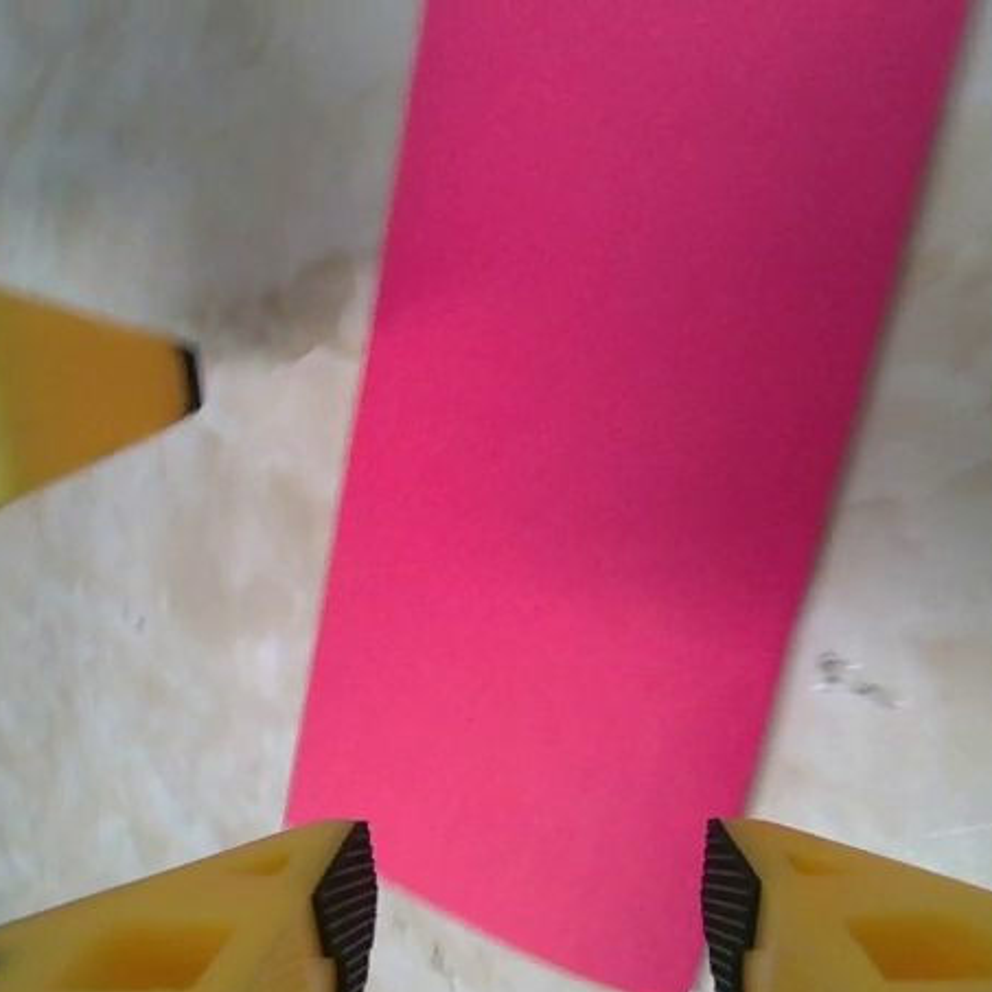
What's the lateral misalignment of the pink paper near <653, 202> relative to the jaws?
right: 0.9 inches
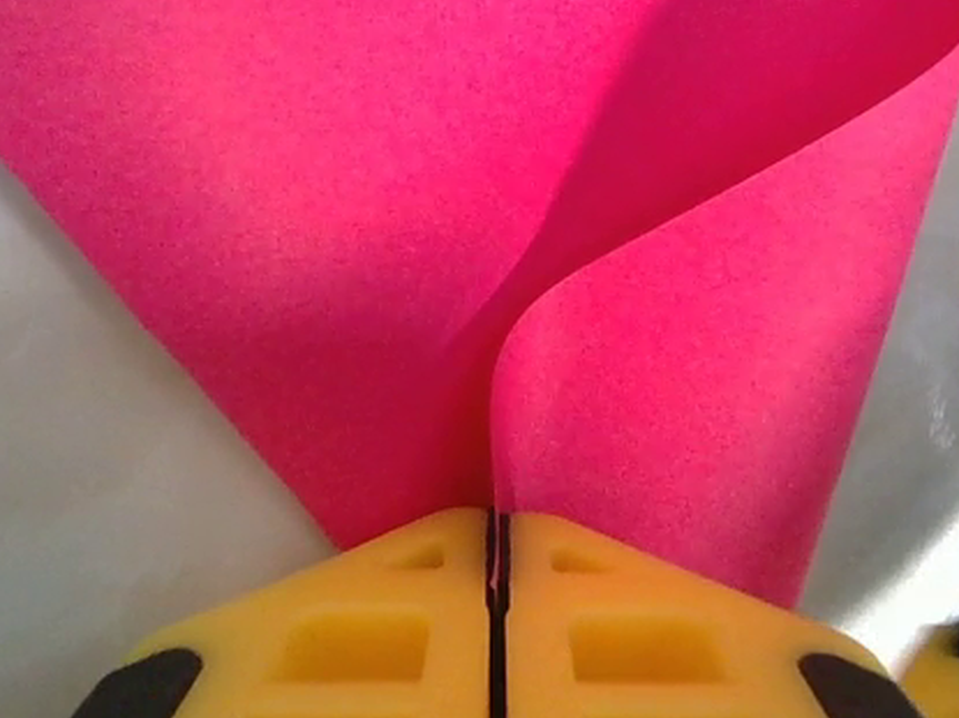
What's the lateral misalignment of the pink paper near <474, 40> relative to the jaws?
left: 0.1 inches
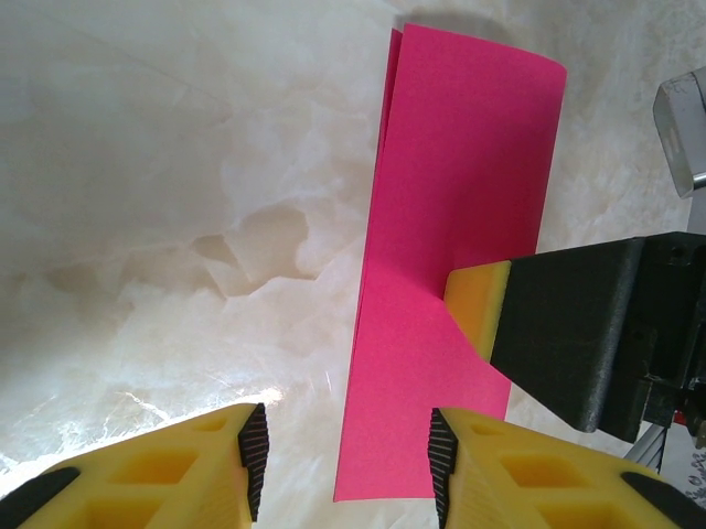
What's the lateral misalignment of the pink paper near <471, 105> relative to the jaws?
right: 2.0 inches
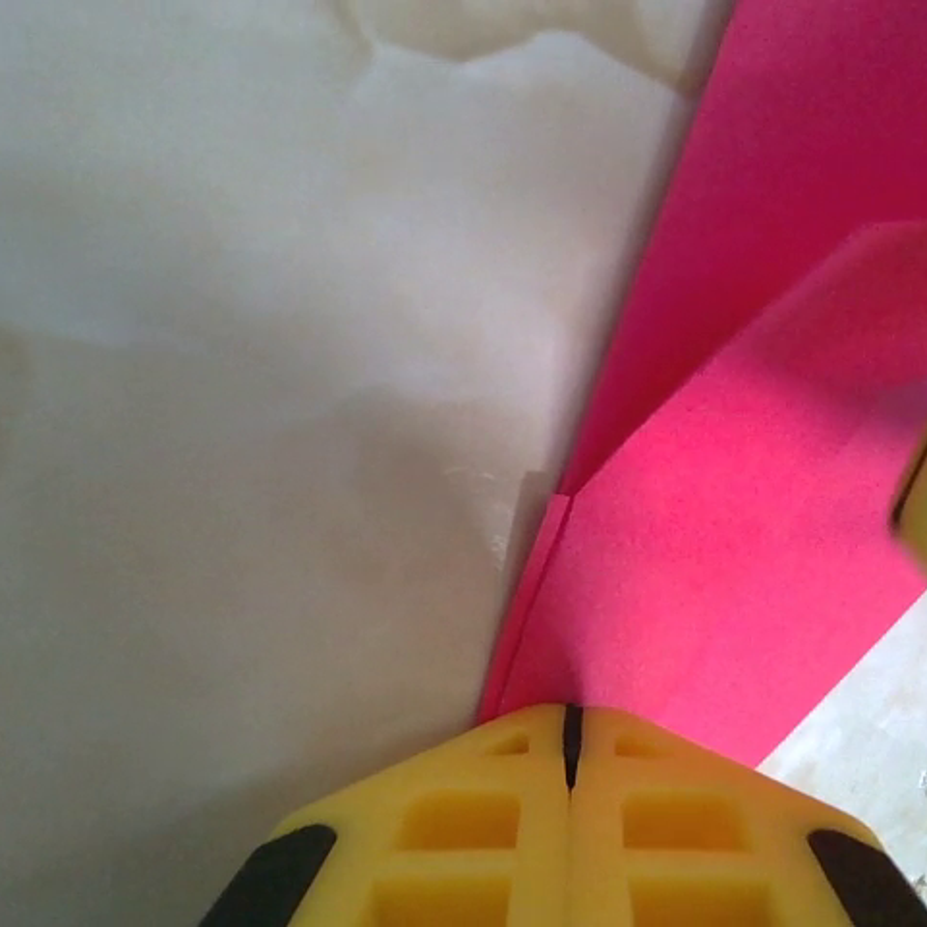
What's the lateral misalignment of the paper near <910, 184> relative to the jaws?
right: 1.7 inches
